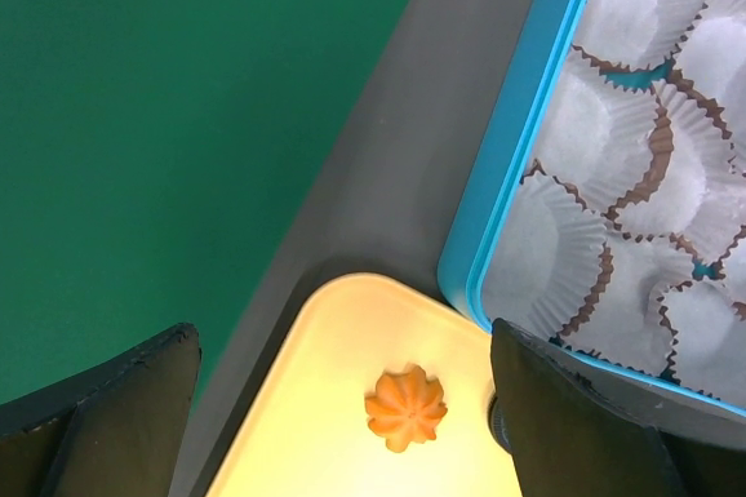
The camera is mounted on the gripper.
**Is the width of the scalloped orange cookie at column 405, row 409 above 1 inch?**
Yep

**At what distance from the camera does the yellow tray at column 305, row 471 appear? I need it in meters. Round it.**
~0.27 meters

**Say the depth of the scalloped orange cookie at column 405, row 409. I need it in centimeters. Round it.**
~26 centimeters

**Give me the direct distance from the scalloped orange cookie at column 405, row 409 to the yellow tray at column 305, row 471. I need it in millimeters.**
~66 millimeters

